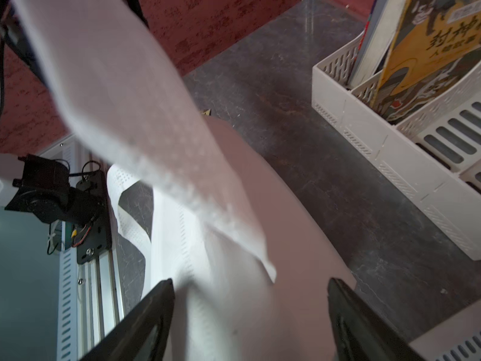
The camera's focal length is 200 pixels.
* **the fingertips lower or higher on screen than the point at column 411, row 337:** higher
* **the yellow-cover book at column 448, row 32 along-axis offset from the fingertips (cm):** 21.0
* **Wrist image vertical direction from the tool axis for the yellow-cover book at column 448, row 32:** up
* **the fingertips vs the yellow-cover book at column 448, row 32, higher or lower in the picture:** lower
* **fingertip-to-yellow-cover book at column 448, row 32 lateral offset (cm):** 22.4 right
